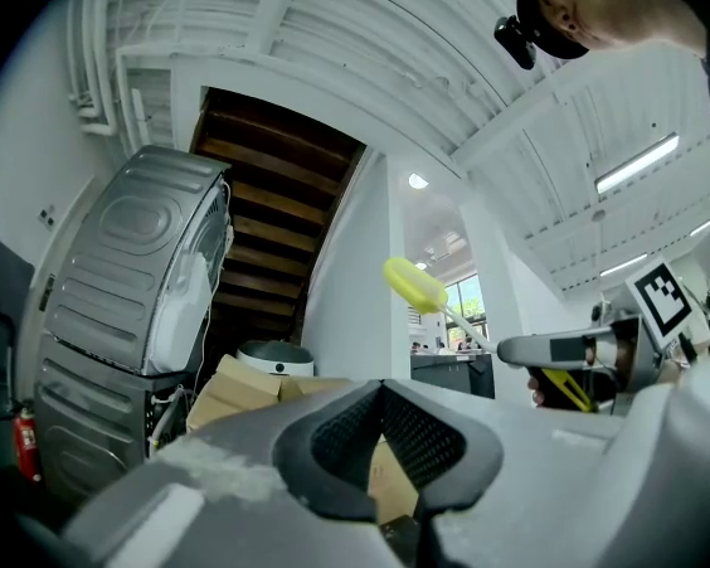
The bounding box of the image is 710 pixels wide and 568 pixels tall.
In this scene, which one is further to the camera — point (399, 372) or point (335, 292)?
point (335, 292)

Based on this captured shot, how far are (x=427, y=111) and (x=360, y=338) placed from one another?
1.59 meters

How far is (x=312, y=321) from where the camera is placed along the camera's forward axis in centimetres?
187.3

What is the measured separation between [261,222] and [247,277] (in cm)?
59.5

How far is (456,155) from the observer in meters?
1.25

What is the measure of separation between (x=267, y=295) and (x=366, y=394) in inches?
83.58

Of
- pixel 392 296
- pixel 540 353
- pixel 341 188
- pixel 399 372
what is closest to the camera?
pixel 540 353

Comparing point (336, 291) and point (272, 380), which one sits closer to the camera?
point (272, 380)

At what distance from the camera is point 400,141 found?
1081 millimetres

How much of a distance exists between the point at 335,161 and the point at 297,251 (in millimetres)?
836

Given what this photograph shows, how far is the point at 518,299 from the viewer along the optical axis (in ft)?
3.09

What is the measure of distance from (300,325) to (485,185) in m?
2.49

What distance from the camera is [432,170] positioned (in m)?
1.24

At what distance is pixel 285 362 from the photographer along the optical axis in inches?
42.85

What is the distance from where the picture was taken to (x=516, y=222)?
1829 mm

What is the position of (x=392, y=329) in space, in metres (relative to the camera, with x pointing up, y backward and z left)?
(-0.179, -0.726, -0.144)

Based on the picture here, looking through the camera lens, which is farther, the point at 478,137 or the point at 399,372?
the point at 478,137

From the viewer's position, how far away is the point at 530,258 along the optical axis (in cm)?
215.5

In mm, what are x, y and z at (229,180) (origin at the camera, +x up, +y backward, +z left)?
(459, -726, 571)

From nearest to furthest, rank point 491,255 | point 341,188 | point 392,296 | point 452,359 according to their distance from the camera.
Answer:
point 392,296, point 452,359, point 491,255, point 341,188

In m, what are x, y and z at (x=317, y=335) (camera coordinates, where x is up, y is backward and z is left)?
(-0.447, -1.618, 0.325)

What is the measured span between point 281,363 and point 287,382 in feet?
1.25

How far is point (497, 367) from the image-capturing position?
3.094 ft
